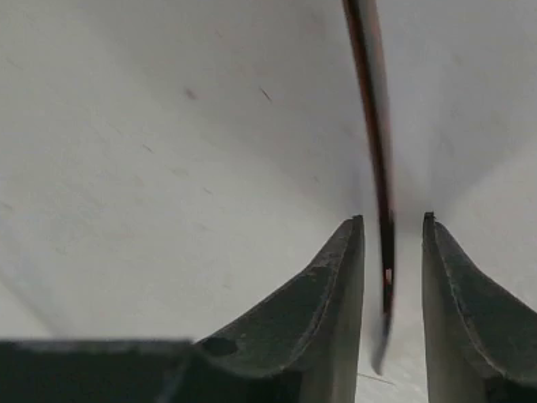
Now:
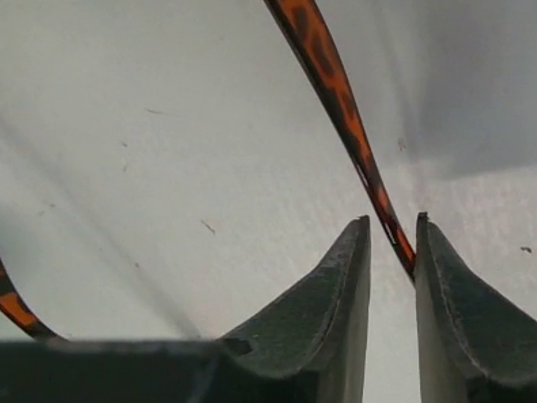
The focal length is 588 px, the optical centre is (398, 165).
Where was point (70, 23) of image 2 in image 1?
out of view
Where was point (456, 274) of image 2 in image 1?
on the gripper
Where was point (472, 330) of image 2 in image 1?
on the gripper
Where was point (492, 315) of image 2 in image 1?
on the gripper
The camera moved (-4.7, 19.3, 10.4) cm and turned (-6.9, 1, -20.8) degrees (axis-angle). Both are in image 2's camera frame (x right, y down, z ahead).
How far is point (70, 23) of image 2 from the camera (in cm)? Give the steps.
Same point in image 1: out of view, so can't triangulate
Depth ~ 17.3 cm
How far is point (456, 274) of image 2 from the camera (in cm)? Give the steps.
Same point in image 1: it moves with the camera, so can't triangulate
Depth ~ 10.4 cm
